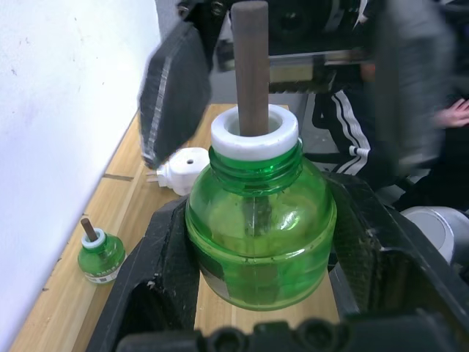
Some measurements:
Query: Jaw opening for the bottle at (261, 212), in centimeters? Roughly is fine.
Result: Approximately 4 centimetres.
Query: Can you tell how far the white cap at (266, 147) is from the camera, in centimeters? Roughly is fine.
Result: 6 centimetres.
Query: In the real world, how long is the bottle at (261, 212), in centimeters? Roughly is fine.
Result: Roughly 6 centimetres.
Query: Depth reading at the bottle at (261, 212), in centimeters? Roughly is fine.
Result: About 7 centimetres.
